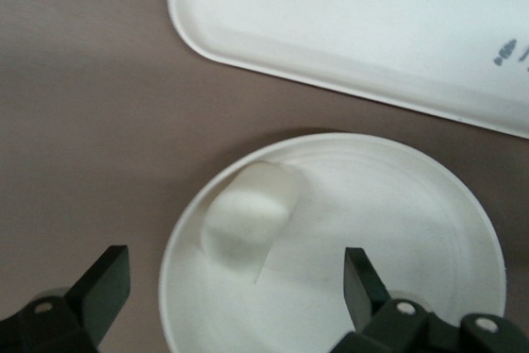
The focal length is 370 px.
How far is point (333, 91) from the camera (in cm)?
21.4
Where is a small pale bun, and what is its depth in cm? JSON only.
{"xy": [248, 216], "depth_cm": 20.1}
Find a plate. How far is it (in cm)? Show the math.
Position in the image: (370, 229)
Edges: (159, 276), (482, 209)
Apparent size = √((482 - 159)² + (276 - 209)²) = 330 px
Actual size ≈ 18.3 cm
Depth = focal length · actual size / apparent size = 370 · 18.3 / 330 = 20.5 cm
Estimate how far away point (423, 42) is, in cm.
20.7
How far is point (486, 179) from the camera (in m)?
0.221
